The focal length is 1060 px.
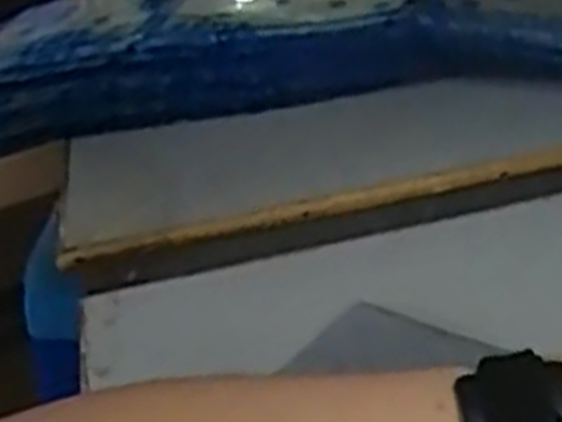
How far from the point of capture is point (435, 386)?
1.128 feet

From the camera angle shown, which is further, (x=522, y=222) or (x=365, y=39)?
(x=365, y=39)

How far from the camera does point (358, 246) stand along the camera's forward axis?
559mm

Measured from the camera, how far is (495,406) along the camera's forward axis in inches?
13.14

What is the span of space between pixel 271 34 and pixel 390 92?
8.6 cm

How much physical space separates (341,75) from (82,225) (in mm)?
190

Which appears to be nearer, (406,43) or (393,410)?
(393,410)

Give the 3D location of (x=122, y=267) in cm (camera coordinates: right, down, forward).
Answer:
(-8.5, 3.0, 57.8)

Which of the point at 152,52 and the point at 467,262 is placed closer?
the point at 467,262

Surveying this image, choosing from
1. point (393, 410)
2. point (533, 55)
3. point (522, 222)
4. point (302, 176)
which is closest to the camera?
point (393, 410)

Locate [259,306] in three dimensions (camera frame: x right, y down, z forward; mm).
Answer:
(-11, 50, 557)

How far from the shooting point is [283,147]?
2.304 feet

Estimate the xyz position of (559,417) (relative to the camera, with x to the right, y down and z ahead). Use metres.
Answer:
(0.085, 0.063, 0.322)

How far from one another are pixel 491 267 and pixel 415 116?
14.1 centimetres

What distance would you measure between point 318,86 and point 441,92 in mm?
79

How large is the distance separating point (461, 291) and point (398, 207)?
0.196 feet

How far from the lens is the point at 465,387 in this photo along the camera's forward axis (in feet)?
1.13

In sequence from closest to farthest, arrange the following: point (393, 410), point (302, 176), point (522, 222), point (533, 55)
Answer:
point (393, 410), point (522, 222), point (533, 55), point (302, 176)

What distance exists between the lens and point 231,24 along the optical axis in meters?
0.67

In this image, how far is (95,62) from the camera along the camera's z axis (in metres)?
0.67

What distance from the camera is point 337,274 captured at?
56.0cm

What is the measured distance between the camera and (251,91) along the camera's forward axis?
675 millimetres

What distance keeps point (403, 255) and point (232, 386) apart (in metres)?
0.22
